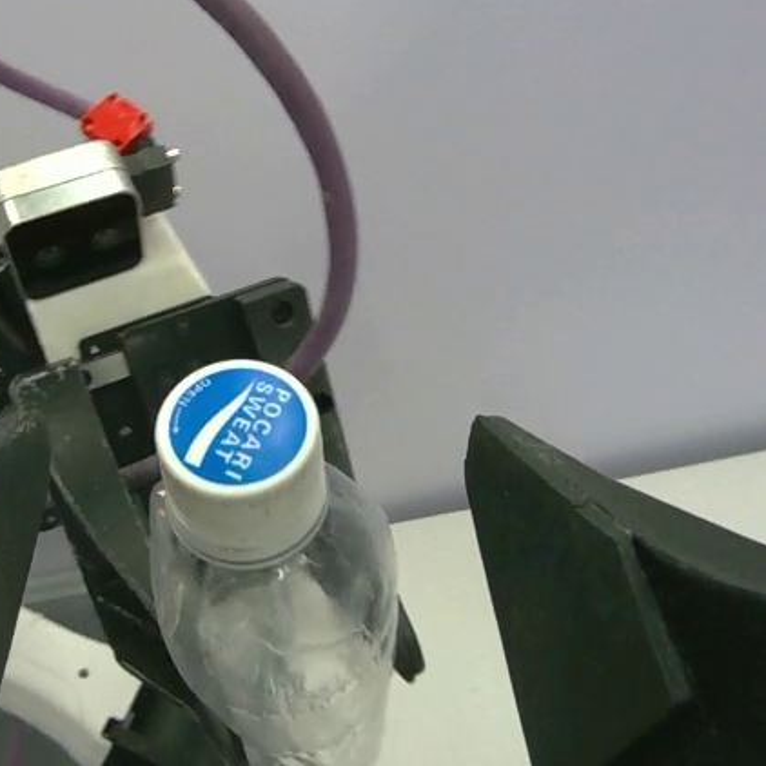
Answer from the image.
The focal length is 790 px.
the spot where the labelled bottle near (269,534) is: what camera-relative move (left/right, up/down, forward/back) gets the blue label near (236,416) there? Right: 0.6 cm / down: 2.2 cm / forward: 0.3 cm.
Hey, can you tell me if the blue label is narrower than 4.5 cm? Yes.
